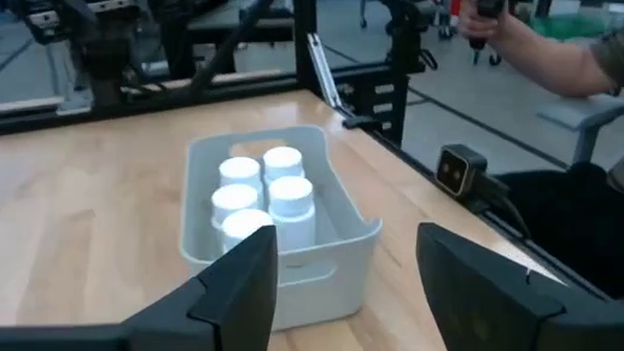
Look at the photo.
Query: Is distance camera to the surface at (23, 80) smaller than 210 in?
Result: yes
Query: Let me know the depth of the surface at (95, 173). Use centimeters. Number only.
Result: 50.2
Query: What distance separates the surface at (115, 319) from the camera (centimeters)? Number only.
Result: 30.1
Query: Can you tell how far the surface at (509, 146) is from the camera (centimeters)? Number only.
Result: 226.2
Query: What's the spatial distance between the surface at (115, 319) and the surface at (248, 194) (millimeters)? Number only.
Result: 140
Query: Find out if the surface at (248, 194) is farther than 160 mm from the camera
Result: yes
